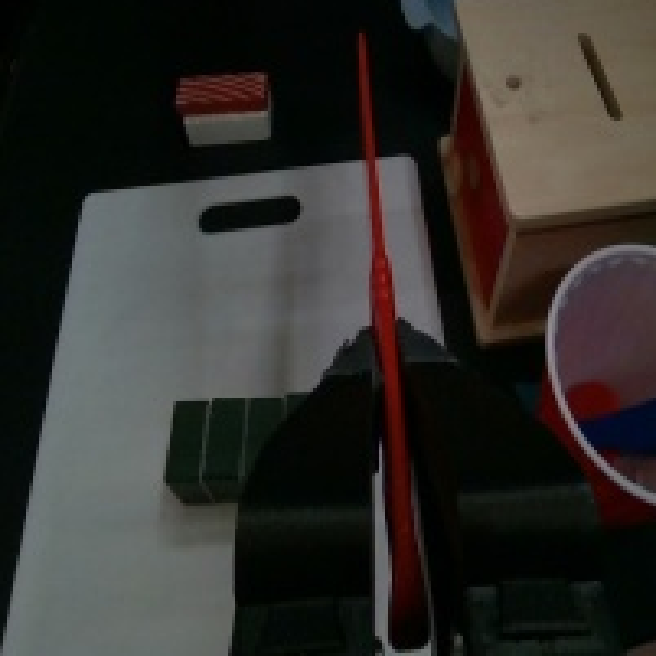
**Need to know the nearer one: the white cutting board @ (171, 318) or the point at (8, 181). Use a full sentence.**
Between the white cutting board @ (171, 318) and the point at (8, 181), the one more in the foreground is the white cutting board @ (171, 318).

**For this image, is the point at (1, 527) less than 19 cm away from the camera?**
no

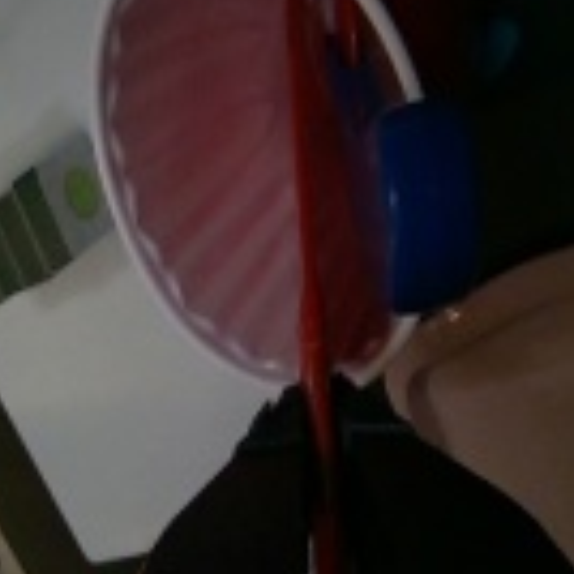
**Need to know the nearer one: the point at (62, 216) or the blue knife @ (409, 182). Use a full sentence.**
Between the point at (62, 216) and the blue knife @ (409, 182), the one more in the foreground is the blue knife @ (409, 182).

**For this image, is the point at (177, 109) less than 29 cm away from the camera?**
yes

